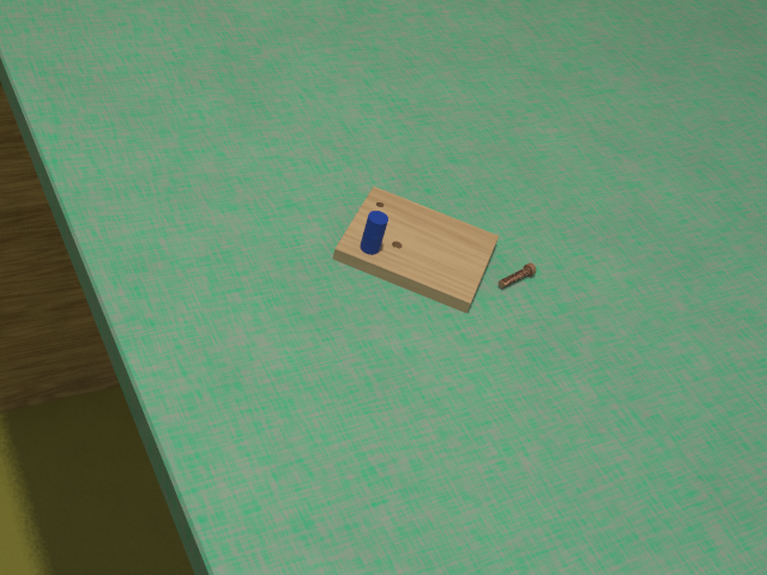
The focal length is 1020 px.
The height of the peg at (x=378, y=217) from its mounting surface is 2.9cm.
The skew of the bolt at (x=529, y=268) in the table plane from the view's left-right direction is 41°.
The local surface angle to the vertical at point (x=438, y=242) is 90°.
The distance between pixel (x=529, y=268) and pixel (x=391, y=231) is 10.8cm.
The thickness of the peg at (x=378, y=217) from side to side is 1.5cm.
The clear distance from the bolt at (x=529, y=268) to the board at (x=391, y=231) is 1.2cm.
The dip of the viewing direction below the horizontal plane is 43°.
